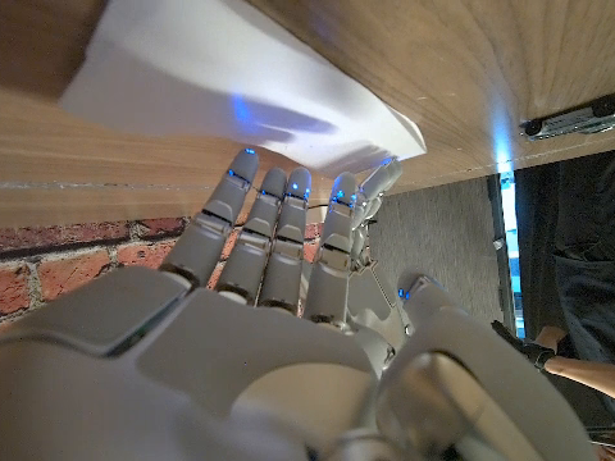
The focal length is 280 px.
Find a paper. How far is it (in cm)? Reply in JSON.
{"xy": [196, 69], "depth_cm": 10.5}
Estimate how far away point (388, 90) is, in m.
0.15
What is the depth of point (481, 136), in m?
0.28
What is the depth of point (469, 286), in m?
1.84
